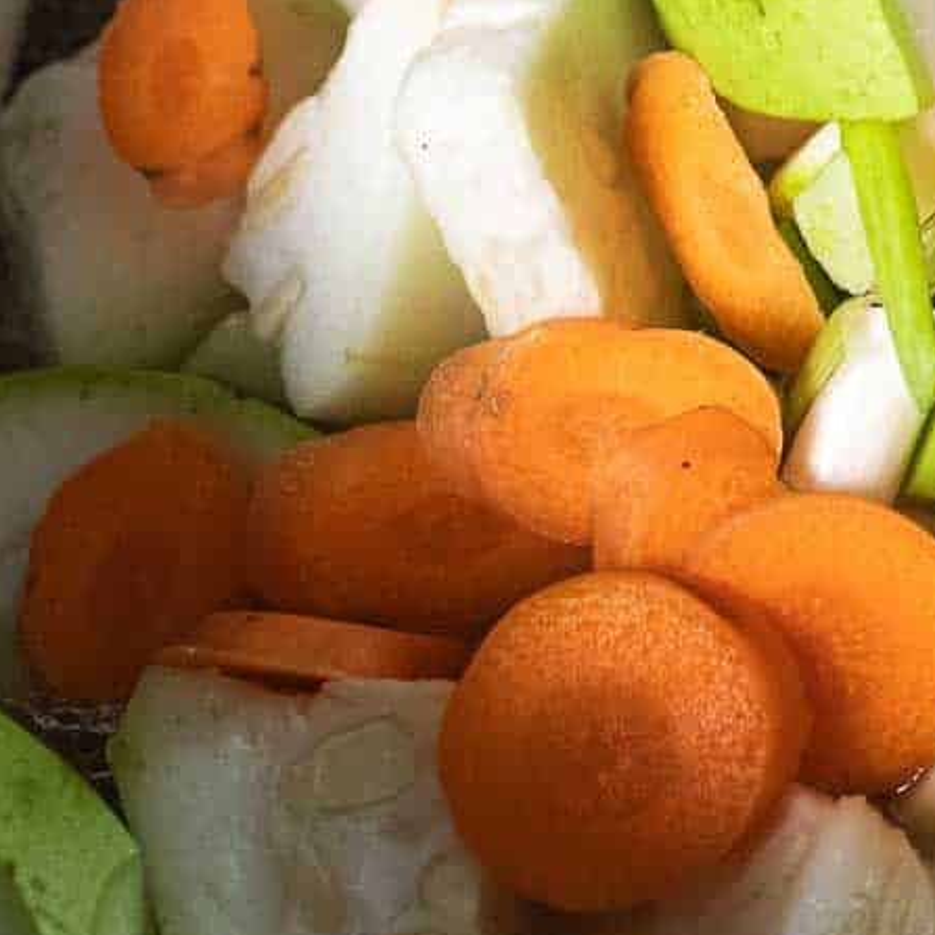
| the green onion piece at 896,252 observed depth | 0.330 m |
